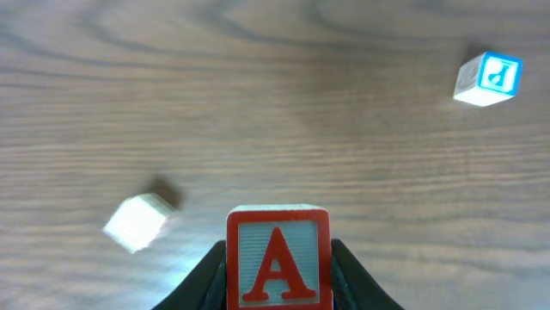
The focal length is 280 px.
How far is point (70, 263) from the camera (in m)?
0.242
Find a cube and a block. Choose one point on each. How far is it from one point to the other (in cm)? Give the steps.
Cube: at (132, 228), depth ≈ 21.2 cm
Block: at (279, 255), depth ≈ 7.7 cm
Difference across the image ≈ 11.5 cm
Depth difference = 21.2 - 7.7 = 13.5 cm
Straight-line distance = sqrt(difference across the image^2 + depth difference^2) = sqrt(11.5^2 + 13.5^2) = 17.7 cm
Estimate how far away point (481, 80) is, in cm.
21.3
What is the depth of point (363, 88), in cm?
24.5
